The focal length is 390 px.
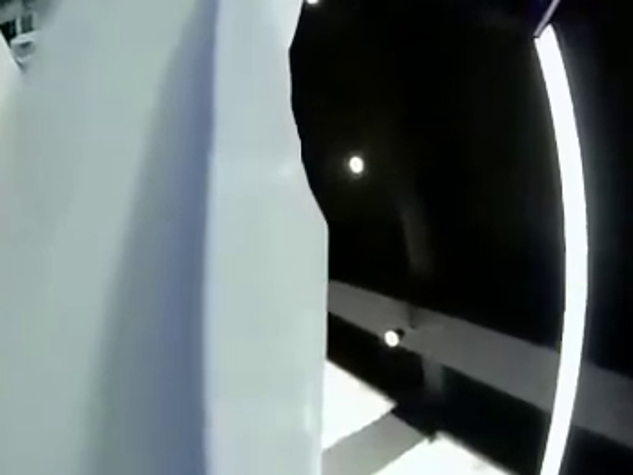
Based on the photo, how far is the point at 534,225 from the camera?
83.36 inches

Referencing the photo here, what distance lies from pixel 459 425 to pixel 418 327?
104.5 centimetres

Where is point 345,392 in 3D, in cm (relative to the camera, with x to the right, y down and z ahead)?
(35.2, 180.0, 420.9)

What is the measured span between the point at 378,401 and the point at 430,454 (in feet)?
3.390

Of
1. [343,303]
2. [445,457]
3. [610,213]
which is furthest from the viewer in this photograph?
[343,303]

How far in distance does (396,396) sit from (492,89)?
3.207 m

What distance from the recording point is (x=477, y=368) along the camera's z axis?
2.770 metres

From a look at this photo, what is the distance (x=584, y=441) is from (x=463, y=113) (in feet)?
7.803

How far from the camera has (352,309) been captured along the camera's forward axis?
4.117m

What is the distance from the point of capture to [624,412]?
1.607m

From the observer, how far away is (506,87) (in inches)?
79.42

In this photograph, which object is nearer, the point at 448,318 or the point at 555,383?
the point at 555,383

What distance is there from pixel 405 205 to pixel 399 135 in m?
0.577

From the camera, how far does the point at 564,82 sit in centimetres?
134.5

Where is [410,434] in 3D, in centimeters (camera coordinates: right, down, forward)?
(93.7, 185.8, 325.8)

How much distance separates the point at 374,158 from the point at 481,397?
222.1cm

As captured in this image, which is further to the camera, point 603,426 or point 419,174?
point 419,174

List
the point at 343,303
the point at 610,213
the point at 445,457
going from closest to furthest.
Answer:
1. the point at 610,213
2. the point at 445,457
3. the point at 343,303

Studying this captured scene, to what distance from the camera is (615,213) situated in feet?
5.212

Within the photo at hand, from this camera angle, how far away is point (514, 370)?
8.020 ft

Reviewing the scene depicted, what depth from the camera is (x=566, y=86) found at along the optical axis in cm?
134.3

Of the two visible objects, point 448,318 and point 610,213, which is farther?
point 448,318

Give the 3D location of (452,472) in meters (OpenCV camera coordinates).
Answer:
(1.190, 1.923, 2.640)
